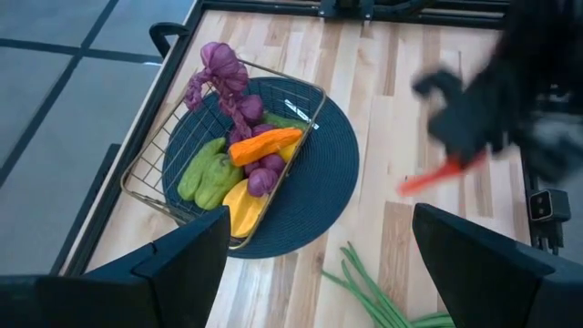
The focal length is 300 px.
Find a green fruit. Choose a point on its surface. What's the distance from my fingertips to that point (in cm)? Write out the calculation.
Where the fingertips would meet: at (321, 218), depth ~ 11.0 cm
Green fruit: at (191, 179), depth ~ 51.6 cm
Ahead = object depth - fingertip depth = 51.6 - 11.0 = 40.6 cm
Right of the fingertips ~ -19.0 cm
Down from the fingertips ~ 0.2 cm
Total distance = sqrt(ahead**2 + right**2 + down**2) = sqrt(40.6**2 + (-19.0)**2 + 0.2**2) = 44.8 cm
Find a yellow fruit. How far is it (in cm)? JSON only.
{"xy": [246, 205], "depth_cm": 47.1}
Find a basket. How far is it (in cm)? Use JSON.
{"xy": [294, 98], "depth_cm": 62.2}
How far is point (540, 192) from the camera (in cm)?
46.3
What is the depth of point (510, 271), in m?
0.064
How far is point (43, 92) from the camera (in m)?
1.843
